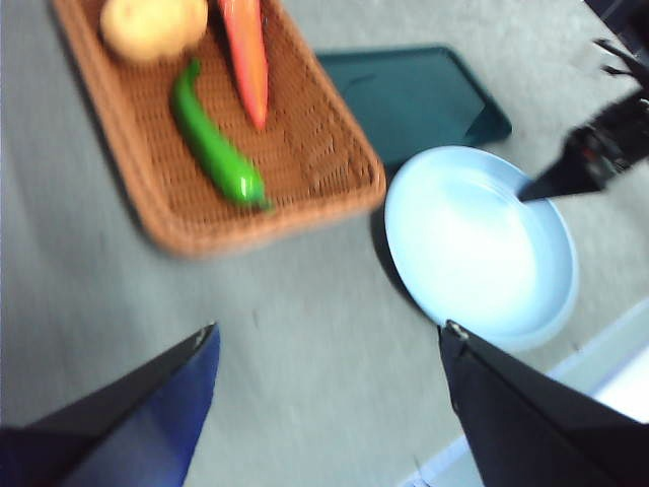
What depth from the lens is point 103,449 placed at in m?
0.074

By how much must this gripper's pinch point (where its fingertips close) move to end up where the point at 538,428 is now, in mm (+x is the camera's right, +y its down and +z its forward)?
(37, 6, -50)

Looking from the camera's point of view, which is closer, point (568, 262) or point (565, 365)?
point (565, 365)

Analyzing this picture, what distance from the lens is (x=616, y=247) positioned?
566 millimetres

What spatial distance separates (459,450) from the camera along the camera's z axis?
35.8 cm

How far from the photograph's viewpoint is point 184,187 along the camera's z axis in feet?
1.206

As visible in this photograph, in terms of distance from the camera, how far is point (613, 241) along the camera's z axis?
0.568 metres

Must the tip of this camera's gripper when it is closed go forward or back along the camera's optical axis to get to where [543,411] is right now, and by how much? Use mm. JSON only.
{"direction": "back", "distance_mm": 50}

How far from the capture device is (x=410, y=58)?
59.5 cm

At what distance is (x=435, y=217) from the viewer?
0.473 meters

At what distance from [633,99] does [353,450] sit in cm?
36.5

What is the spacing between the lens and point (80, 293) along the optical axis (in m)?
0.312

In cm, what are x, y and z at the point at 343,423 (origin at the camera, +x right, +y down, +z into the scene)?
(0.8, 13.0, 33.5)

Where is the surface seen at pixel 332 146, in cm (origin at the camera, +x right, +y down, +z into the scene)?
(0.0, -8.6, 40.4)

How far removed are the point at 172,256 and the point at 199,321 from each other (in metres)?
0.055

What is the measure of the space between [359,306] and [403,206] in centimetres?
12.6

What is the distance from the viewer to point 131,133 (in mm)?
316

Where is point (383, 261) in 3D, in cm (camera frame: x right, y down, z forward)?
(4.7, 1.6, 42.2)

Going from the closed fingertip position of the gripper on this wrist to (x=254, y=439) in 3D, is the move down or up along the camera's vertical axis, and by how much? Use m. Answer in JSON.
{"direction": "down", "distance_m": 0.103}

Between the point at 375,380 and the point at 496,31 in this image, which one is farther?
the point at 496,31

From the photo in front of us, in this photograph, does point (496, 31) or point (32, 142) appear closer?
point (32, 142)

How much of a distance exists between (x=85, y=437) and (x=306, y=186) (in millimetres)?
357

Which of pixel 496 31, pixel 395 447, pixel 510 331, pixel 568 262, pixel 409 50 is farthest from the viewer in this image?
pixel 496 31

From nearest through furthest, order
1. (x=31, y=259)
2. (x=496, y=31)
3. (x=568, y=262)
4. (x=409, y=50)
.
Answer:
(x=31, y=259) < (x=568, y=262) < (x=409, y=50) < (x=496, y=31)

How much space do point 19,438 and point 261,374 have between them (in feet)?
0.927

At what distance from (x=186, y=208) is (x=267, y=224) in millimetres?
84

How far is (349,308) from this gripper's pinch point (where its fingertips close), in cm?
25.3
